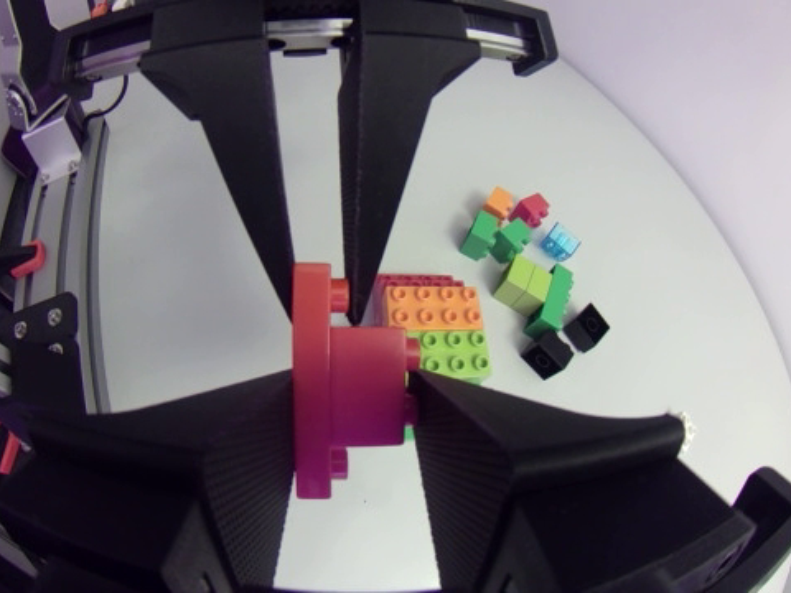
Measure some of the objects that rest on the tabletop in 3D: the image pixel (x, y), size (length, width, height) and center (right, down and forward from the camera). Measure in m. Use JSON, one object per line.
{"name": "black toy block", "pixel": [547, 354], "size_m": [0.035, 0.018, 0.032], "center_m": [0.121, 0.049, 0.284]}

